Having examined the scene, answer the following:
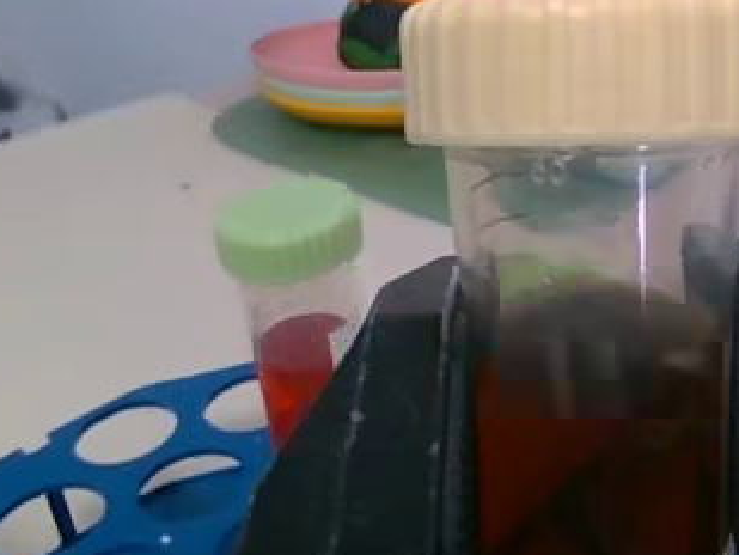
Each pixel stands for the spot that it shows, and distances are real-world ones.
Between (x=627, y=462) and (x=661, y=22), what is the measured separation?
0.04 meters

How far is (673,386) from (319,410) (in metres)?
0.03

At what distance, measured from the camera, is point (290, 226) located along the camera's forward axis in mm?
208

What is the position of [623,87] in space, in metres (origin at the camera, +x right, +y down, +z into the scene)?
(0.019, -0.015, 0.071)

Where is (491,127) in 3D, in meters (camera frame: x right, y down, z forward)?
(0.010, -0.012, 0.075)

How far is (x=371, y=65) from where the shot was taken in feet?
2.01

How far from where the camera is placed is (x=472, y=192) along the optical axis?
0.08 m

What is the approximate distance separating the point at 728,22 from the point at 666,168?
12mm

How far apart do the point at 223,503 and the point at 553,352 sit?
0.18 m

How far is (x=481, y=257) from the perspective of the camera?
82 mm

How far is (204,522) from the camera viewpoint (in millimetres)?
234

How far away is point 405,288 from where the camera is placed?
8.9 cm

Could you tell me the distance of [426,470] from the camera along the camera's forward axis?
0.07 m

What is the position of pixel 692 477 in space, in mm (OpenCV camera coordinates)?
(27, 17, 79)

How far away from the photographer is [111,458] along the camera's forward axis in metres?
0.27

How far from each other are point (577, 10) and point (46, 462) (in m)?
0.22

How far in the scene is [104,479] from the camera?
25.1 centimetres
